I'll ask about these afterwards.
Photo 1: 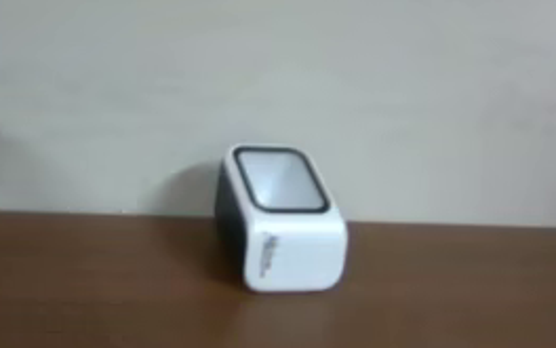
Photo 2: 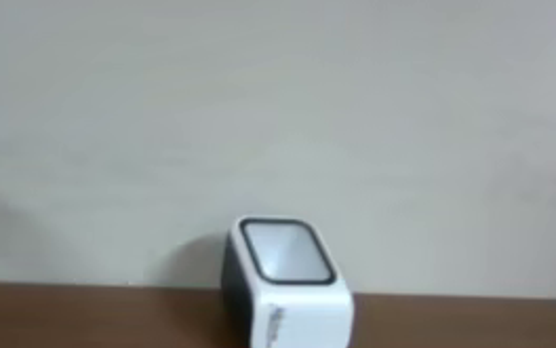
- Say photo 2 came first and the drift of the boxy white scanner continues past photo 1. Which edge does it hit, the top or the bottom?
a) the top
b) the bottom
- a
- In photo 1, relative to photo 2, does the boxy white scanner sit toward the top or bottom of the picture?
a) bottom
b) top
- b
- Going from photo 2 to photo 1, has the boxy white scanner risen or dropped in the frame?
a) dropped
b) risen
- b
